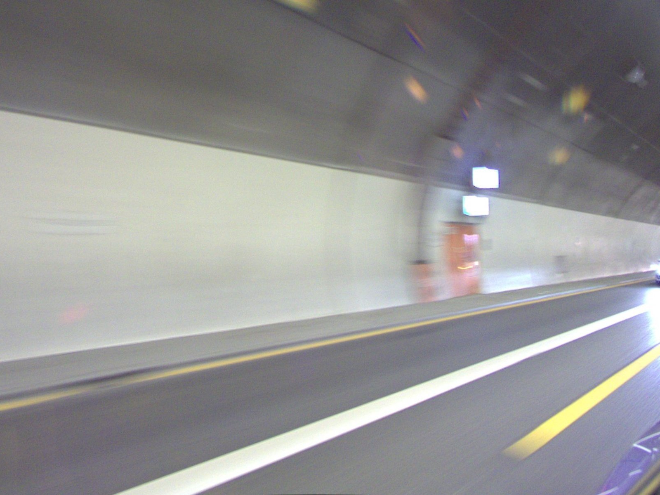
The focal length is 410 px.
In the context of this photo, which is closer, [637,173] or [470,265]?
[470,265]

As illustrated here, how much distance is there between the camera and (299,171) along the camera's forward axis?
8005 mm

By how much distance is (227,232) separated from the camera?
7.19 meters

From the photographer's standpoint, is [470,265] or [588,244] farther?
[588,244]

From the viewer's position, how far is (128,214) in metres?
6.10

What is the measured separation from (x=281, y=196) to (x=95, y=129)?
3323mm

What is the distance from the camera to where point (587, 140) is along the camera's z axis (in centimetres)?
1469

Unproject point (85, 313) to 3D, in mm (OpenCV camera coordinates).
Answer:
(-3398, 879, 5597)

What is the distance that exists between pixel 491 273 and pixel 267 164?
350 inches

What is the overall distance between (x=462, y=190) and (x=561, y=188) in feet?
21.5

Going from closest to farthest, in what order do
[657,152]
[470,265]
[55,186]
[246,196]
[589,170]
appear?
[55,186] → [246,196] → [470,265] → [589,170] → [657,152]

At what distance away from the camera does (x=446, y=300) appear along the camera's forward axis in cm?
1076

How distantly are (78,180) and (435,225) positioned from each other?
863 cm

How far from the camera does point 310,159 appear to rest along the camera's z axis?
8067 mm

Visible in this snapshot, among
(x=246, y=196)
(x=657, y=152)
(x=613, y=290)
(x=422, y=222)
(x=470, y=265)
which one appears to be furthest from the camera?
(x=657, y=152)

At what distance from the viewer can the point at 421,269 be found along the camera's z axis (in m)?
10.8

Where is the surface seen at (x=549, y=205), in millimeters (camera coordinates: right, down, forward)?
(8468, -1556, 16074)

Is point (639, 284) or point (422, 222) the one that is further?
point (639, 284)

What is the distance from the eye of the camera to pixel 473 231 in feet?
42.0

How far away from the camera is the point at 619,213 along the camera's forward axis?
72.3ft

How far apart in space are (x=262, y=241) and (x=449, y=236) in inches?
247

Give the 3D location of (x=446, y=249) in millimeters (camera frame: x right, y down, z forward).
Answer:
(3326, 59, 11795)

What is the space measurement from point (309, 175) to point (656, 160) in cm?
2001
